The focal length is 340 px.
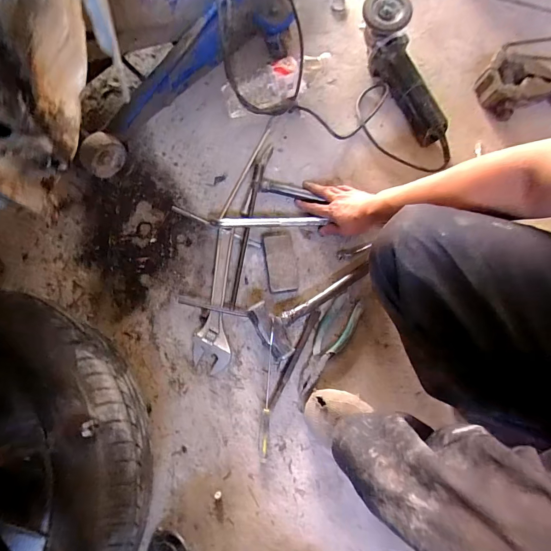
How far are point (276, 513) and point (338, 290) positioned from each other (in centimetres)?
40.5

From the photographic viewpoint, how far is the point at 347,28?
86.2 cm

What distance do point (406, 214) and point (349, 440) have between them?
11.77 inches

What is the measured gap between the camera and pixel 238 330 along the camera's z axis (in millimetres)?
642

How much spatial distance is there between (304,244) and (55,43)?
0.47m

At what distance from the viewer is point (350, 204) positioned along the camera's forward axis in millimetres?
634

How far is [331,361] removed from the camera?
25.26 inches

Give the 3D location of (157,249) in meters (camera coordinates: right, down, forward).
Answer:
(-0.237, -0.050, 0.682)

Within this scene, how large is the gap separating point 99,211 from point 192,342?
34.1 centimetres

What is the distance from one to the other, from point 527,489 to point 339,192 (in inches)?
21.77

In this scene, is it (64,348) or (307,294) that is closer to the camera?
(64,348)

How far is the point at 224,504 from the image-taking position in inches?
21.76

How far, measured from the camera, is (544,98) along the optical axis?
77.2cm

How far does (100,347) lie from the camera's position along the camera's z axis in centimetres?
50.4

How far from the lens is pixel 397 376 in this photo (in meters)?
0.63

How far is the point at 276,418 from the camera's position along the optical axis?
600 millimetres

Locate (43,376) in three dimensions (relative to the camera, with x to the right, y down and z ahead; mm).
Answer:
(-309, 135, 431)

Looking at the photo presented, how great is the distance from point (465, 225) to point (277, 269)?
1.099 ft

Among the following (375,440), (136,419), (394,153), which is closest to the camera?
(375,440)

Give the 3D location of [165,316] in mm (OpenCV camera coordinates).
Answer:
(-211, 80, 642)

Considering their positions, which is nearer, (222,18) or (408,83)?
(222,18)

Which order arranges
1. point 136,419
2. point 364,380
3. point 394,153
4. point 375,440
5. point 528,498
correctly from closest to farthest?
point 528,498
point 375,440
point 136,419
point 364,380
point 394,153

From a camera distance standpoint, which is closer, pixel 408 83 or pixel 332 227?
pixel 332 227
